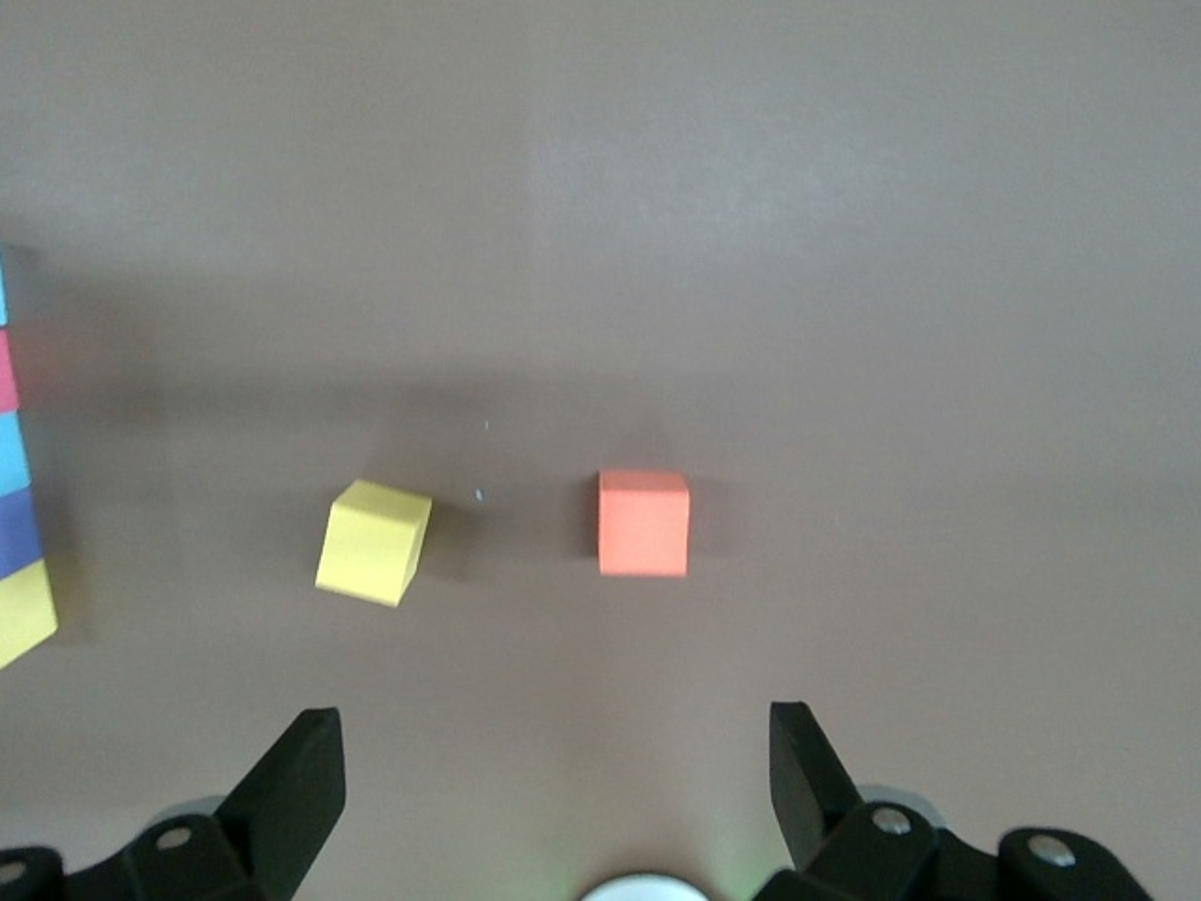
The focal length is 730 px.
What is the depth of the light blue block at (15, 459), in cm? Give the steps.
Real size ≈ 5.8 cm
Edge pixels: (15, 413), (15, 490)
Size in the image = 490 - 413 = 77 px
Distance from the camera = focal length × real size / size in the image = 730 × 5.8 / 77 = 55.0 cm
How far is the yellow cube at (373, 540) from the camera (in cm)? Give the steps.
Real size ≈ 8.4 cm
Edge pixels: (359, 598), (387, 487)
Size in the image = √((387 - 359)² + (598 - 487)²) = 114 px
Distance from the camera = focal length × real size / size in the image = 730 × 8.4 / 114 = 53.8 cm
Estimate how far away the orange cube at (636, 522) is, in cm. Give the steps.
Real size ≈ 6.2 cm
Edge pixels: (599, 522), (687, 522)
Size in the image = 687 - 599 = 88 px
Distance from the camera = focal length × real size / size in the image = 730 × 6.2 / 88 = 51.4 cm
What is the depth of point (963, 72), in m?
0.49
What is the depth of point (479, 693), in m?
0.60
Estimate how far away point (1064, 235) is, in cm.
52.1
